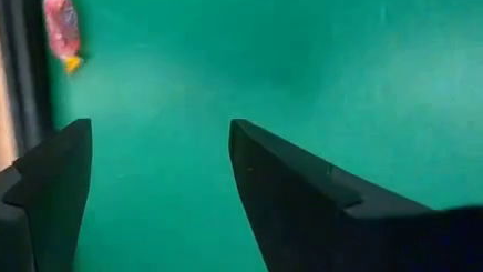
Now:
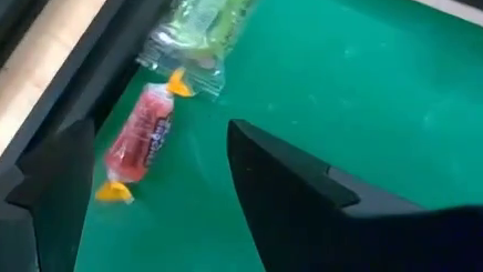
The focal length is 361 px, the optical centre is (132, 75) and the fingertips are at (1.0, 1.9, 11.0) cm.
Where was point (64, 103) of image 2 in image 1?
[12, 36]
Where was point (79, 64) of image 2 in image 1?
[3, 13]
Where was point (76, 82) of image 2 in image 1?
[9, 23]
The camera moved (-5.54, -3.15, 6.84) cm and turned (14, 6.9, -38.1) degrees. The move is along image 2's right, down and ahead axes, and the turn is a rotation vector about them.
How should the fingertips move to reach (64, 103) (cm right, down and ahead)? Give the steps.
Same point in image 1: (12, 36)
Lens distortion: small
With the camera's turn undone = (12, 36) rotated by (-14, -6.9, 38.1) degrees = (-9, 37)
Parallax in x = -9 - 64 = -73 px
Pixels from centre = -9 - 132 = -141 px
Depth = (focal length · move right - pixels from centre · move ahead) / parallax = (361 · (-5.54) - (-141) · 6.84) / (-73) = (-1999.94 - (-964.44)) / (-73) = -1035.5 / (-73) = 14.2 cm
Right of the camera = (x - centre x) · depth / focal length = (64 - 132) · 14.2 / 361 = -2.7 cm
Down from the camera = (y - centre y) · depth / focal length = (103 - 75) · 14.2 / 361 = 1.1 cm
From the fingertips = (right, down, depth) - fingertips = (-2.7, 1.1, 14.2) - (1.0, 1.9, 11.0) = (-3.7, -0.8, 3.2) cm
Would the fingertips close on that exact spot? no
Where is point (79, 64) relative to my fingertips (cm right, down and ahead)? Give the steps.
Same point in image 1: (3, 13)
Lens distortion: small
With the camera's turn undone = (3, 13) rotated by (-14, -6.9, 38.1) degrees = (0, 14)
Parallax in x = 0 - 79 = -79 px
Pixels from centre = 0 - 132 = -132 px
Depth = (focal length · move right - pixels from centre · move ahead) / parallax = (361 · (-5.54) - (-132) · 6.84) / (-79) = (-1999.94 - (-902.88)) / (-79) = -1097.06 / (-79) = 13.9 cm
Right of the camera = (x - centre x) · depth / focal length = (79 - 132) · 13.9 / 361 = -2.0 cm
Down from the camera = (y - centre y) · depth / focal length = (64 - 75) · 13.9 / 361 = -0.4 cm
From the fingertips = (right, down, depth) - fingertips = (-2.0, -0.4, 13.9) - (1.0, 1.9, 11.0) = (-3.0, -2.3, 2.9) cm
Would the fingertips close on that exact spot? no
